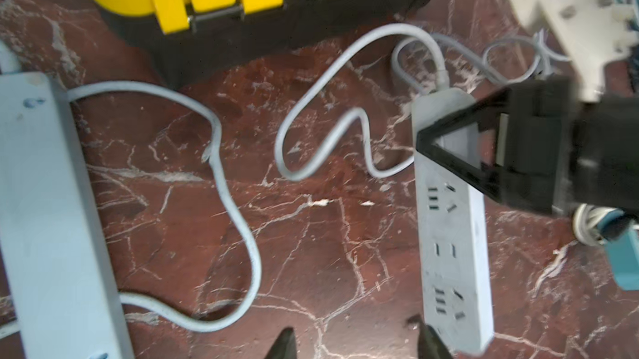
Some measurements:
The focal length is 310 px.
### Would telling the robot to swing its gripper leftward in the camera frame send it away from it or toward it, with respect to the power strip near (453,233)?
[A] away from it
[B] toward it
[A]

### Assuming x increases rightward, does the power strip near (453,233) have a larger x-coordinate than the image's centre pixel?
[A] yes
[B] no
[A]

